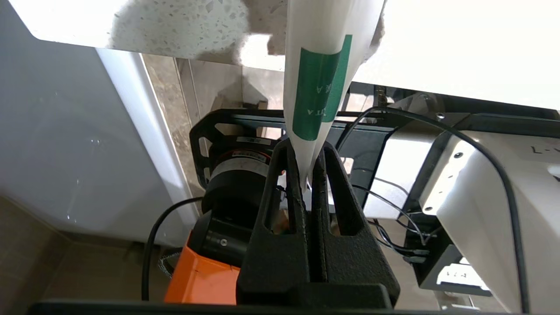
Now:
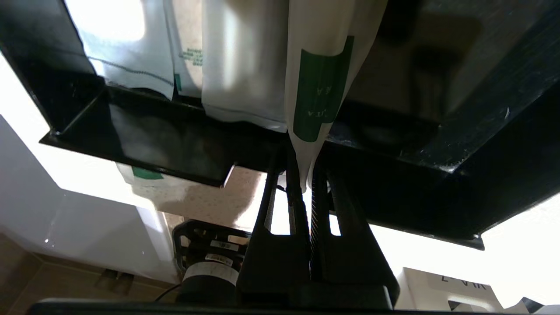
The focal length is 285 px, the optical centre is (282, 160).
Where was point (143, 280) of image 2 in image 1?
[170, 251]
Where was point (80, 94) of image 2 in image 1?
out of view
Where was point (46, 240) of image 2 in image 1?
[68, 217]
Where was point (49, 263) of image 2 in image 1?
[77, 242]
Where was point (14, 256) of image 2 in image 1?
[42, 236]
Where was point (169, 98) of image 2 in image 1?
out of view
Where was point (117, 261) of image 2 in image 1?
[142, 232]
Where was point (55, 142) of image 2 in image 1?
out of view
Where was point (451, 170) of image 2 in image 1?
out of view
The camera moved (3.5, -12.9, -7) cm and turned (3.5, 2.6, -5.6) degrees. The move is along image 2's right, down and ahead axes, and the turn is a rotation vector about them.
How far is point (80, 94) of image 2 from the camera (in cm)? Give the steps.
In image 1: out of view, so can't triangulate
Depth by eye ~ 13.2 cm
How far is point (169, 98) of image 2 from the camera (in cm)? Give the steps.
In image 1: out of view, so can't triangulate
Depth by eye ~ 14.2 cm
